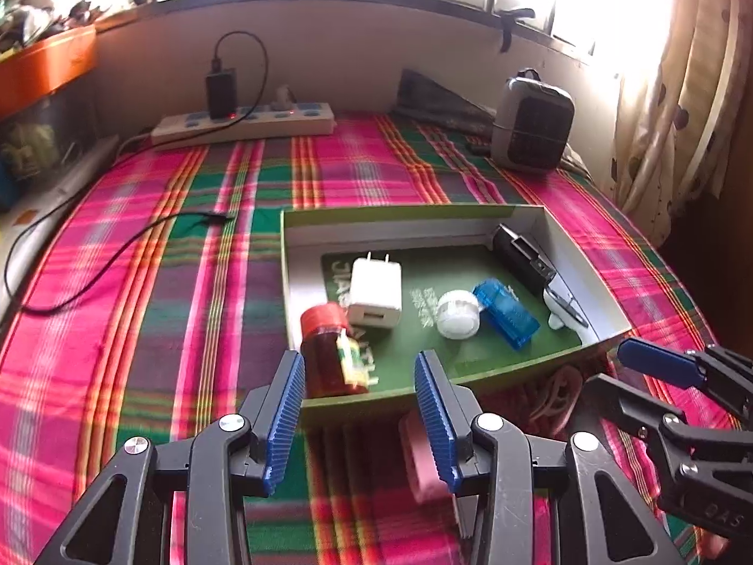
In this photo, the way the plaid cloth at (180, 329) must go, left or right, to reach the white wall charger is right.
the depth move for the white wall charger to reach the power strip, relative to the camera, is farther
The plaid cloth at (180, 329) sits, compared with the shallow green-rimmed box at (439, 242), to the left in the photo.
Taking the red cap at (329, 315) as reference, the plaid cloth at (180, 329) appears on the left side in the photo.
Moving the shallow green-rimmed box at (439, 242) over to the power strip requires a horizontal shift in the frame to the left.
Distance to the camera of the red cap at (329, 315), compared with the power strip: closer.
